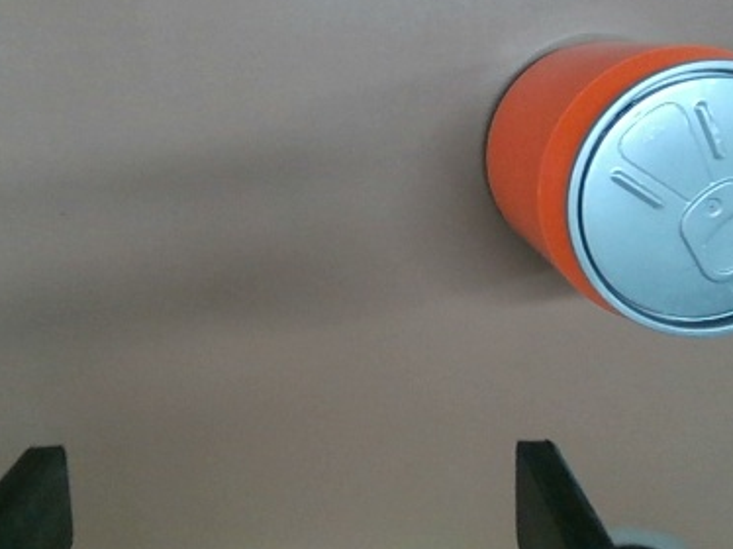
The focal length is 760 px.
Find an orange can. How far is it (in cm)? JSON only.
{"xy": [677, 175], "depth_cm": 43.8}
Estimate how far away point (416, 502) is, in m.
0.701
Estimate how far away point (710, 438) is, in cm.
68.8
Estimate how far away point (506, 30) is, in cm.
61.7
